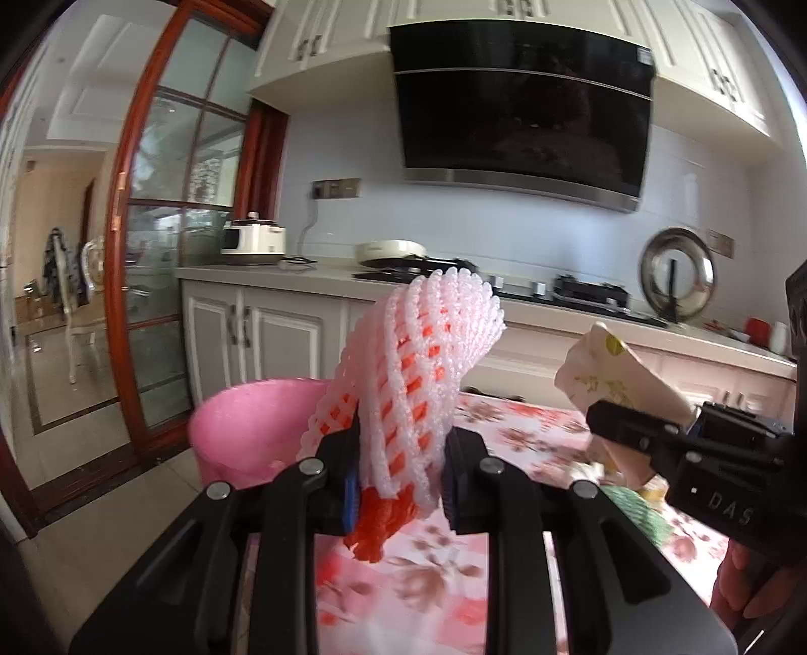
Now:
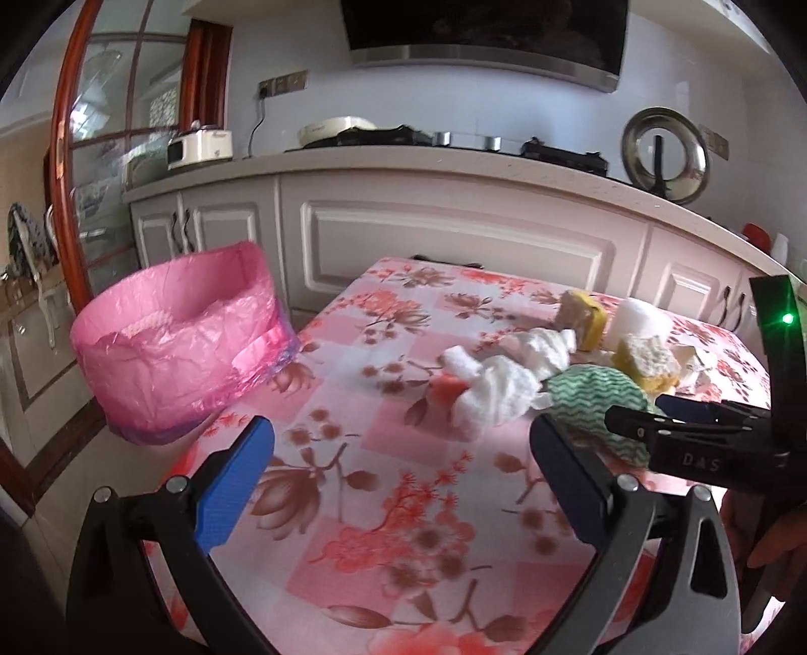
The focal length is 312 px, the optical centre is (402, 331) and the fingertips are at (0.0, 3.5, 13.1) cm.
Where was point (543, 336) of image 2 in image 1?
[579, 469]
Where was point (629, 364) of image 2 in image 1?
[642, 490]
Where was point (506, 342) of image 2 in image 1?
[552, 472]
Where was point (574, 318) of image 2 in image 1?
[598, 448]
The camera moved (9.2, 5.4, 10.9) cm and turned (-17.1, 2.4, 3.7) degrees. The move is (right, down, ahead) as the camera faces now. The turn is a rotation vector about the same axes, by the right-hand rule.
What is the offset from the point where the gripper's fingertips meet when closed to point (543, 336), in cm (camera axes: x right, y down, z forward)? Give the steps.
In image 1: (579, 469)
Lens distortion: too large to triangulate
Estimated depth ≈ 25.3 cm
Right of the camera ≈ 12.3 cm
Down from the camera ≈ 0.5 cm
From the fingertips = (right, down, depth) − fingertips = (12.3, 0.5, 25.3) − (0.0, 3.5, 13.1) = (12.3, -3.0, 12.2) cm
Is that point where the fingertips would close? no
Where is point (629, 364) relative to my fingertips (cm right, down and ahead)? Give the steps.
In image 1: (642, 490)
Lens distortion: too large to triangulate
Estimated depth ≈ 21.6 cm
Right of the camera ≈ 19.6 cm
Down from the camera ≈ 2.8 cm
From the fingertips = (right, down, depth) − fingertips = (19.6, 2.8, 21.6) − (0.0, 3.5, 13.1) = (19.6, -0.7, 8.5) cm
Is that point where the fingertips would close? no
